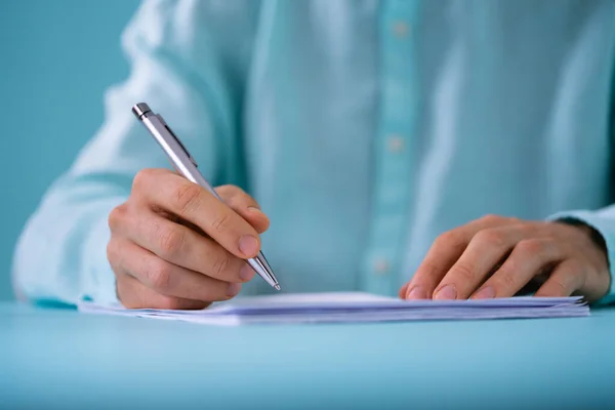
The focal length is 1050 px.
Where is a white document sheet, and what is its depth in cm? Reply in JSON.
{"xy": [354, 309], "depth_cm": 55.8}
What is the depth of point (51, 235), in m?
0.875
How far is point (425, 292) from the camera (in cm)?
65.5
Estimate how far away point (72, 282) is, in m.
0.842
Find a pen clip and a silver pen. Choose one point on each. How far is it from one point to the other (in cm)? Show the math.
Pen clip: at (177, 140), depth ~ 67.1 cm
Silver pen: at (190, 170), depth ~ 67.0 cm
Offset in the image plane ~ 2.1 cm
Depth offset = 67.1 - 67.0 = 0.1 cm
Straight-line distance = sqrt(offset in the image plane**2 + depth offset**2) = sqrt(2.1**2 + 0.1**2) = 2.1 cm
